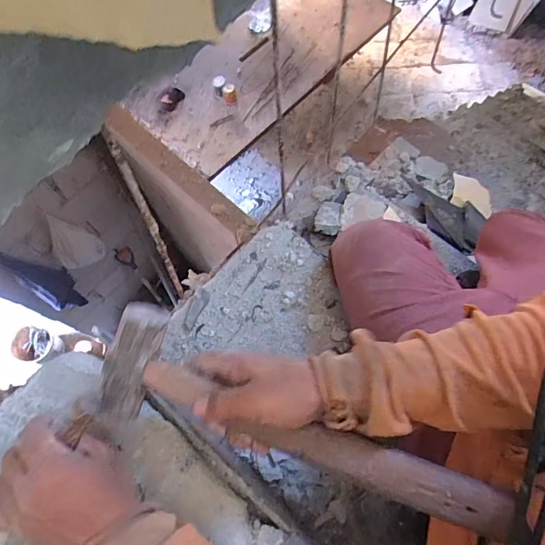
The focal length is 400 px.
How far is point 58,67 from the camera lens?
0.710 feet

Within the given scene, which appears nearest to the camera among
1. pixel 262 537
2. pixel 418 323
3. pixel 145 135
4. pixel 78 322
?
pixel 262 537

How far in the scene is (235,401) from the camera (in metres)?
0.319

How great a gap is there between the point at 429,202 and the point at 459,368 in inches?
26.87

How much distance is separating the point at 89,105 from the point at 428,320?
41.1cm

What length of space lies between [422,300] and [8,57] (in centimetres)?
44.7

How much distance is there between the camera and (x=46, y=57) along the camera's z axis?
0.682 ft

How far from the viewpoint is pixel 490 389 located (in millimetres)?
323

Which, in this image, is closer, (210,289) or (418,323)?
(418,323)

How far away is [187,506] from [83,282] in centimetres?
224.9

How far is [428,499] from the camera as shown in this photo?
32.1cm

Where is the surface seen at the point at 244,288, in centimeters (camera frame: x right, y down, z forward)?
(-4.3, 2.5, 61.6)

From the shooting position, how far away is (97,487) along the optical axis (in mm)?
316

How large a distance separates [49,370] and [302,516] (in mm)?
346

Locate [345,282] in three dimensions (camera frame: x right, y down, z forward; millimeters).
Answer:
(102, 15, 560)

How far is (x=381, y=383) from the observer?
1.043ft

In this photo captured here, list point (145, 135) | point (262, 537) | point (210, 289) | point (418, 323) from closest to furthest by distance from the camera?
point (262, 537) < point (418, 323) < point (210, 289) < point (145, 135)

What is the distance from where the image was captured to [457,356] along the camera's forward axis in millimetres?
331

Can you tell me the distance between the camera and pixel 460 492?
0.320 metres

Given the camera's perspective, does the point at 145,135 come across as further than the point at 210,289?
Yes

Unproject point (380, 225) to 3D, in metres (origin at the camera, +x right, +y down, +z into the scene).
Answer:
(0.147, -0.064, 0.547)

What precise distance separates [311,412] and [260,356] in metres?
0.061

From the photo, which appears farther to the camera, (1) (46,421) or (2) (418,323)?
(2) (418,323)
